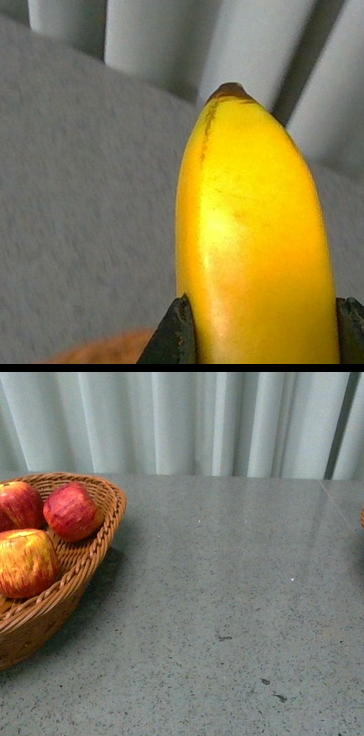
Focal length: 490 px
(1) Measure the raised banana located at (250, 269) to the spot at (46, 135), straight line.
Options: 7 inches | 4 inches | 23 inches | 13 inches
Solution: 13 inches
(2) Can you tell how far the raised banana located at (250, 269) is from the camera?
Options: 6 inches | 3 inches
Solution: 3 inches
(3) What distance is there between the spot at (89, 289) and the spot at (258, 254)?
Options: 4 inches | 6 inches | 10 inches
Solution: 10 inches
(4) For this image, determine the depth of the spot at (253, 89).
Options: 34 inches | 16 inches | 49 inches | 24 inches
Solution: 16 inches
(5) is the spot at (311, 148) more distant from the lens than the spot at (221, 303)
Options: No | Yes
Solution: Yes
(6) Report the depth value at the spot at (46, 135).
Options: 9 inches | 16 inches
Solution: 16 inches
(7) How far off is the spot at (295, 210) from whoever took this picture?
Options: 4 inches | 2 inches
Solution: 4 inches
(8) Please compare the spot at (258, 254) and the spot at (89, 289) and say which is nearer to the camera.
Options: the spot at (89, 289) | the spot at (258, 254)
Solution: the spot at (258, 254)
